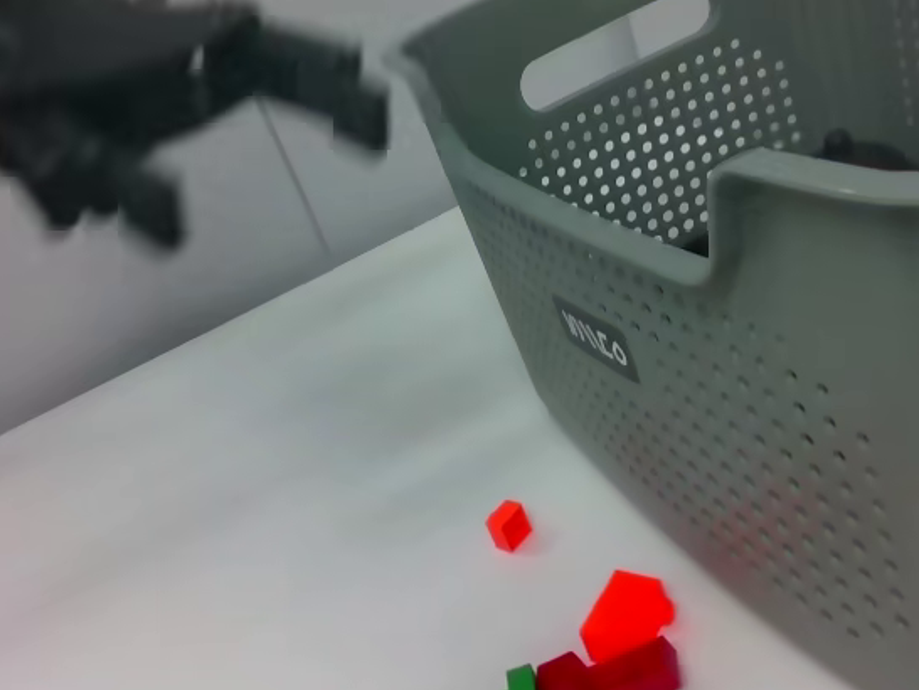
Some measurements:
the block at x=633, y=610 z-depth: 13.8 in
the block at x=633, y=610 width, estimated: 1.3 in
